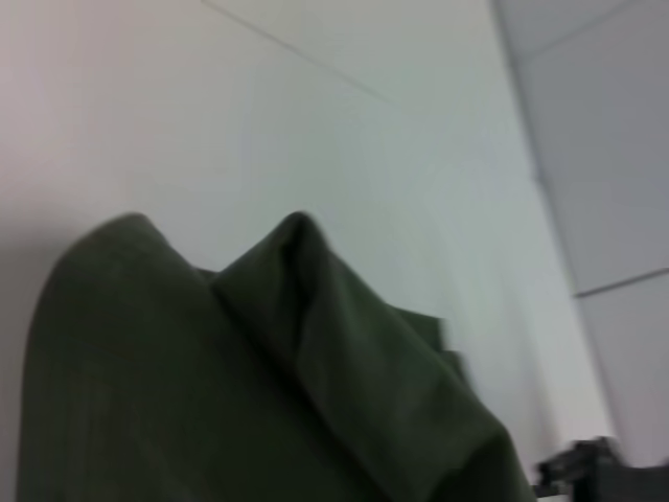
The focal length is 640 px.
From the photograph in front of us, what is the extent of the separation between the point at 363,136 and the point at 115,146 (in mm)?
285

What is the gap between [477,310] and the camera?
66.6 centimetres

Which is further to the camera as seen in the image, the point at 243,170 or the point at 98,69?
the point at 243,170

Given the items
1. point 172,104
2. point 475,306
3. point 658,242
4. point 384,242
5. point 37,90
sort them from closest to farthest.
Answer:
point 37,90 < point 172,104 < point 384,242 < point 475,306 < point 658,242

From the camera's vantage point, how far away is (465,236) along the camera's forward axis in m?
0.707

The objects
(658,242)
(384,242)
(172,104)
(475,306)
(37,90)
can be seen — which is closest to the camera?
(37,90)

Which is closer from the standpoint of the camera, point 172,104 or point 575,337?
point 172,104

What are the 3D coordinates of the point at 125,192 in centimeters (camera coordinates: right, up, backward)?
(-10.5, 3.3, -33.5)

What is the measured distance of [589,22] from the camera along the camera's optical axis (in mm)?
936

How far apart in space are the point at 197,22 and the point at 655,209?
0.684m

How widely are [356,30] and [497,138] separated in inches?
14.33

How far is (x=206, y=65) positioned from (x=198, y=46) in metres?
0.013

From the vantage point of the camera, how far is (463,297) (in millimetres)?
648

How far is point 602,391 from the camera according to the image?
88.1 cm

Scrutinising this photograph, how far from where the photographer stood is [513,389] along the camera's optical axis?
675 millimetres

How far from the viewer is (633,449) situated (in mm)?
849

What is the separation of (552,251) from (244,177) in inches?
25.41

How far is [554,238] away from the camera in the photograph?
937mm

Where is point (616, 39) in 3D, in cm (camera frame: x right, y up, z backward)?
(40.9, 30.6, -91.1)

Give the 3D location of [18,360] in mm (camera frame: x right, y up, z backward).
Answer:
(-125, -43, -261)

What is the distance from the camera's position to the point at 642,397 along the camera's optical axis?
0.851 m

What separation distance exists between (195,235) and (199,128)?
7.7 cm

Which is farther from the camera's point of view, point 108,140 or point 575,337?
point 575,337
